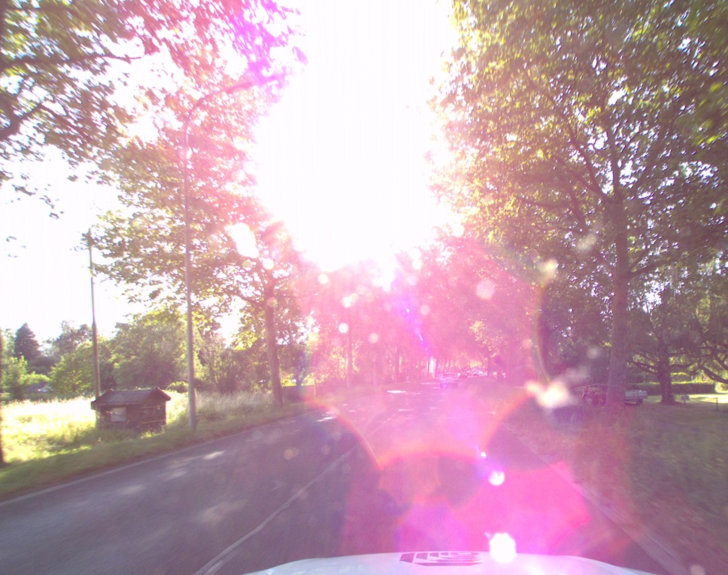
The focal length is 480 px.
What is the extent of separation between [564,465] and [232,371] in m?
48.9

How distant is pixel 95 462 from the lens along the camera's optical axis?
339 inches

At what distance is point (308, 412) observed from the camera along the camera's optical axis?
19.7 metres

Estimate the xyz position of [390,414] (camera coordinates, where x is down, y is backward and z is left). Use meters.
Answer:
(4.80, -18.15, -1.08)

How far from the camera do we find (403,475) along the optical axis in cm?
705

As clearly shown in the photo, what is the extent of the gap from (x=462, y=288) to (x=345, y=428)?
17.1m

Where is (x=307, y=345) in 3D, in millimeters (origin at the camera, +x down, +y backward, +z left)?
(6396, -54606, 5991)

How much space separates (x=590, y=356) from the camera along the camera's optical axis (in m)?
32.7

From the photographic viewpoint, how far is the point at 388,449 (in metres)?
9.50

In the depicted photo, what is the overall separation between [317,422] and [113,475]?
26.8ft

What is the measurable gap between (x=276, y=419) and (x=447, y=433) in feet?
23.1

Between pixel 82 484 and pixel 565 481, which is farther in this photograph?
pixel 82 484

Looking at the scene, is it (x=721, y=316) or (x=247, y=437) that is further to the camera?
(x=721, y=316)

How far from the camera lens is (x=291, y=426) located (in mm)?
14709

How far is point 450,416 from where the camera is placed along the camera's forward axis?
645 inches

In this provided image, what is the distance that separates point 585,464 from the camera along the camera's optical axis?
5.97 metres

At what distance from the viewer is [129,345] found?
7680 centimetres

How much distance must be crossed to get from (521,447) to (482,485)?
11.1 feet

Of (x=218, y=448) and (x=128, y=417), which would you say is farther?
(x=128, y=417)

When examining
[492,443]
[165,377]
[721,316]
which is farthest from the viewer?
[165,377]

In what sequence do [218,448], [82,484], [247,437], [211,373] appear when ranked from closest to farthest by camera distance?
[82,484] < [218,448] < [247,437] < [211,373]

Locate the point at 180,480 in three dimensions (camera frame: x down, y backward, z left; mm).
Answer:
(2892, -7422, 2743)

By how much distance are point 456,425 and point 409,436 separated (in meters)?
2.73
